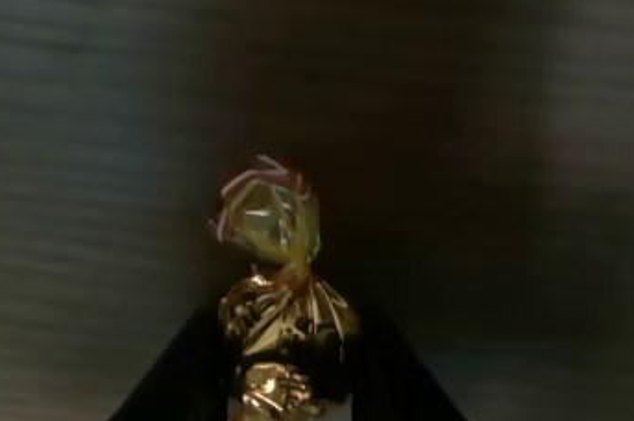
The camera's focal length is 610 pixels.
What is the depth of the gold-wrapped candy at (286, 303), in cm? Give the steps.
Physical span ≈ 1.8 cm
Opposite edges: (220, 307), (341, 300)
Span in the image = sqrt((341 - 220)^2 + (307 - 300)^2) = 121 px
Distance = focal length * physical span / span in the image = 610 * 1.8 / 121 = 9.1 cm
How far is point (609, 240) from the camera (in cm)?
9.2
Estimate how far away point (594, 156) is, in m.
0.087
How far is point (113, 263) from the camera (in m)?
0.098
